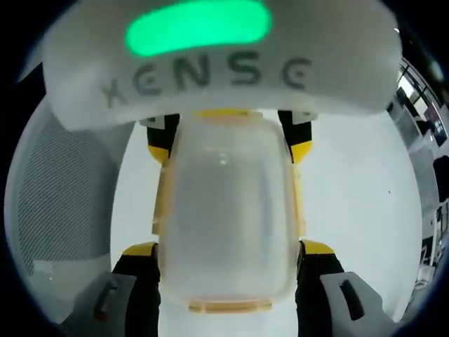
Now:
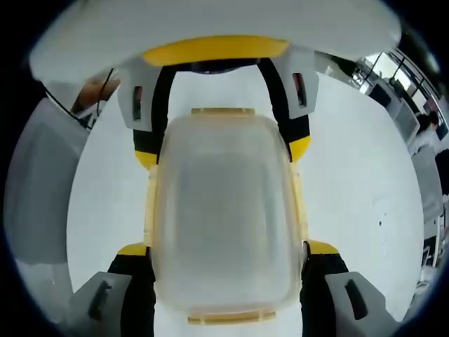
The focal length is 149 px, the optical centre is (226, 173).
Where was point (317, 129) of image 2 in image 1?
[343, 120]
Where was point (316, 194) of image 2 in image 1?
[349, 160]
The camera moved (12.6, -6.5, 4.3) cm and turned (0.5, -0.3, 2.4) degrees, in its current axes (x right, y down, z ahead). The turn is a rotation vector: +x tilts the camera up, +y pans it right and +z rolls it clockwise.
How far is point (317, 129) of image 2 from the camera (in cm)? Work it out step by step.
Match in image 1: (343, 120)
Lens distortion: too large to triangulate
Depth by eye ≈ 23.5 cm
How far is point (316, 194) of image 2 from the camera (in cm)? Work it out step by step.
Match in image 1: (349, 160)
Lens distortion: too large to triangulate
Depth by eye ≈ 18.3 cm
